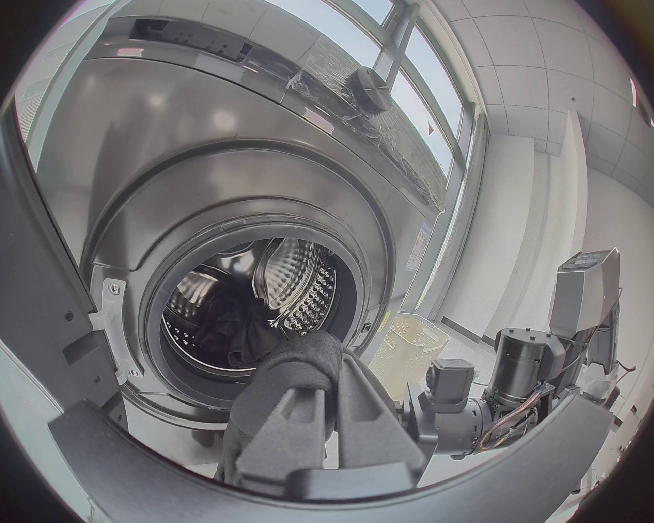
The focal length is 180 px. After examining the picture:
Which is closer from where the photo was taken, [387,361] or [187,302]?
[187,302]

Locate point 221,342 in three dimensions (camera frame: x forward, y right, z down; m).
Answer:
(0.346, -0.238, 0.185)

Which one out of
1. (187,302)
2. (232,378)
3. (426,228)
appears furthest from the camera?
(187,302)

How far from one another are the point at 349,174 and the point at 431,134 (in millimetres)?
1724

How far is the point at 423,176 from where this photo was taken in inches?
10.34

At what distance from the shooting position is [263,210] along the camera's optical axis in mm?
160

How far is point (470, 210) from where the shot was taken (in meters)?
1.678

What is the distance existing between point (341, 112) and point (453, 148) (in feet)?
7.112

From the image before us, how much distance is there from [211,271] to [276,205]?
1.131 ft

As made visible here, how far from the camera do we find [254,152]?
13.3cm

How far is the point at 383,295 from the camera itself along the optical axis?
0.337m

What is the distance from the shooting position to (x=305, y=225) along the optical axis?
0.618 ft

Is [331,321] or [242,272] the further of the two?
[242,272]

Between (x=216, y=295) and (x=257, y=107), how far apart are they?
46.8cm

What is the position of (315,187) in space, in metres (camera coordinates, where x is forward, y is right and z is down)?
(0.182, -0.012, -0.080)

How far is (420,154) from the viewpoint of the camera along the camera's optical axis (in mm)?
251

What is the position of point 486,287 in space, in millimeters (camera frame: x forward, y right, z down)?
(1586, 1838, 294)

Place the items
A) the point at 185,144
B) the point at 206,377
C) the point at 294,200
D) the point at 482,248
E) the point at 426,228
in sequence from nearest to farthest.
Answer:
the point at 185,144, the point at 294,200, the point at 206,377, the point at 426,228, the point at 482,248

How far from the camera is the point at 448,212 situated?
1668 mm

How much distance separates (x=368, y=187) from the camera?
0.212 m

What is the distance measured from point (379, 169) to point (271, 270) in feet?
1.315

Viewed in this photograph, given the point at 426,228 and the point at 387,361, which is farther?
the point at 387,361

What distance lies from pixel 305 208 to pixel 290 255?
365mm
